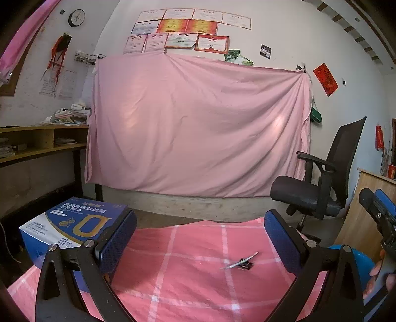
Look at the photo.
Taking 10 centimetres as the threshold, is the small silvery torn wrapper seen at (239, 262) beyond it from the camera?
yep

Which is nearer to the camera, would you say: the black office chair seen at (319, 183) or point (135, 161)? Answer in a sentence.
The black office chair seen at (319, 183) is closer to the camera.

Which is farther from the spot the photo was taken from, the pink sheet seen at (198, 129) or point (179, 218)? Answer in a sentence.
The more distant is point (179, 218).

Point (170, 230) nearer to the lens than point (209, 207)?
yep

Now find how far point (168, 125) is from the small silvery torn wrapper seen at (239, 262). Report lengths in cm. Answer in a sentence.
The distance is about 100.5 centimetres.

Estimate the distance that separates the black office chair seen at (319, 183) and the pink sheet seen at (198, 129). Report lengths in cm. Tell me briefly.
roughly 84.7 centimetres

Compute the depth of point (297, 129) in camera coordinates. Report lengths in cm. Tell me briefly.
Maybe 103.2 centimetres.

How far from the camera would you say point (168, 125) is (cm)? Tell me briefly.
Estimated at 105.4 centimetres.

